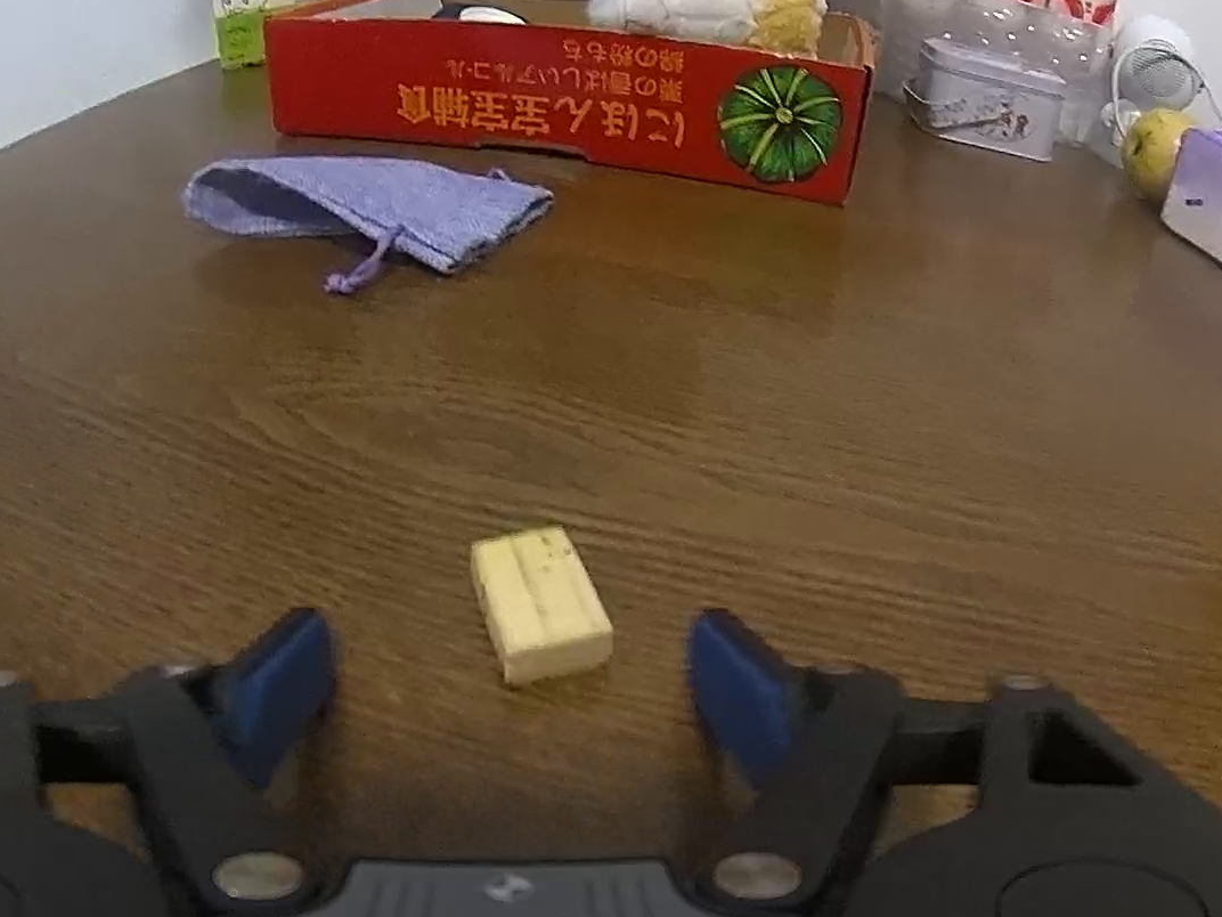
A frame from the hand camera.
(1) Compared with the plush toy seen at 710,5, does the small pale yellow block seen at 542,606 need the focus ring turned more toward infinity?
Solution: no
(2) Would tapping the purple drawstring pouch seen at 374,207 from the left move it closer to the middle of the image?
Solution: yes
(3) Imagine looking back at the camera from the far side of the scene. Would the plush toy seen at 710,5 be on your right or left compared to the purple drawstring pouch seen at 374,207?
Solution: left
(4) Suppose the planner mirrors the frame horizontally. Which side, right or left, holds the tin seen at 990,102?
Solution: left
